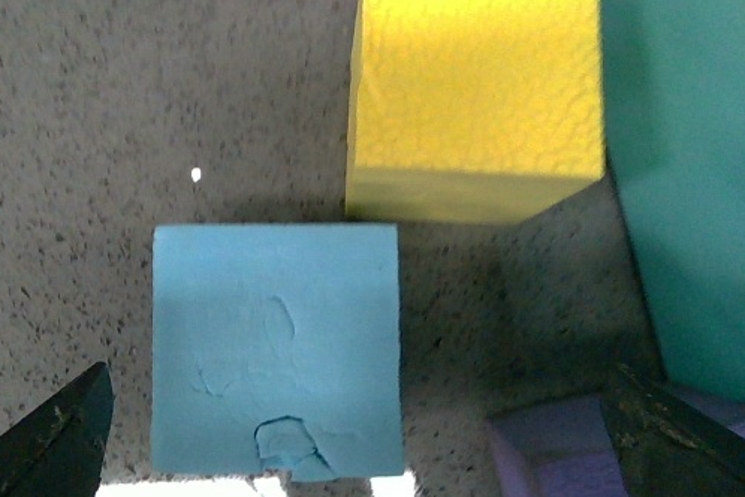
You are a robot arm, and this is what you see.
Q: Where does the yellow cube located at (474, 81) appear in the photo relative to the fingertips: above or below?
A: above
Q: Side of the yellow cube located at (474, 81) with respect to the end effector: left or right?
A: right
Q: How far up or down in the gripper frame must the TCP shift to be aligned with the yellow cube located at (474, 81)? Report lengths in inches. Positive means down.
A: -1.4
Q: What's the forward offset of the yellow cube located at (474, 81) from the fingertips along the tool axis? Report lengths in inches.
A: 2.3
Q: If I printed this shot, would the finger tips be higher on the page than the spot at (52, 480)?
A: yes
